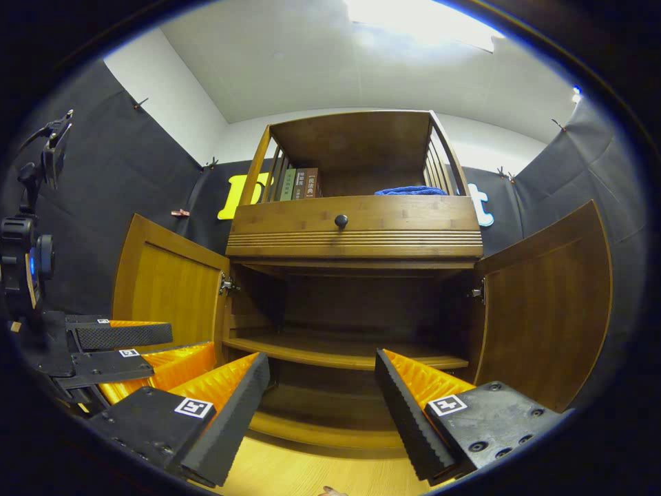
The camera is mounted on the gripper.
I'd like to know the distance between pixel 341,335 and pixel 498,322. Measure in cm. Reply in plain English. -> Pixel 341,335 and pixel 498,322 are 52.0 cm apart.
depth of pixel 341,335
Measure in cm. Reply in plain English. -> The range from the camera to pixel 341,335 is 67.8 cm.
Tell me whether pixel 498,322 is closer to the camera than pixel 229,174. -> yes
Verify: pixel 487,144 has smaller depth from the camera than pixel 342,233. -> no
So how far away from us is pixel 390,322 in this picture, in cm? Reply in plain English. -> The range from the camera to pixel 390,322 is 66.9 cm.
is pixel 144,246 further away than 43 cm from cam -> no
